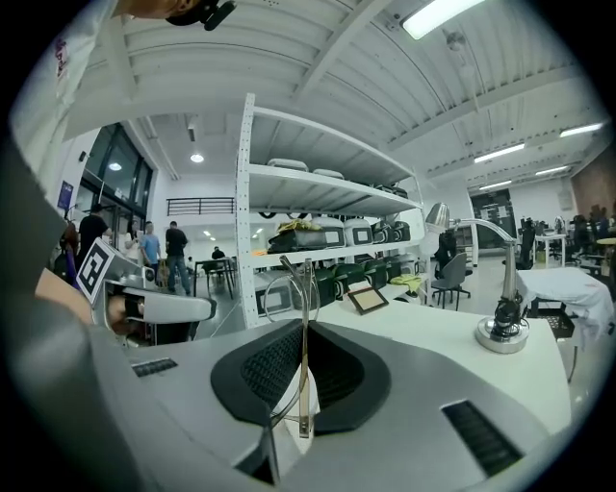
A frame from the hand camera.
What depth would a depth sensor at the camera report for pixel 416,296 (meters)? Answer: The camera is 1.43 meters from pixel 416,296.
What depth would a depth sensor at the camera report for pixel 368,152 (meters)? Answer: The camera is 1.09 meters from pixel 368,152.
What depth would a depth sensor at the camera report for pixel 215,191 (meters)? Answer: The camera is 5.26 meters from pixel 215,191.
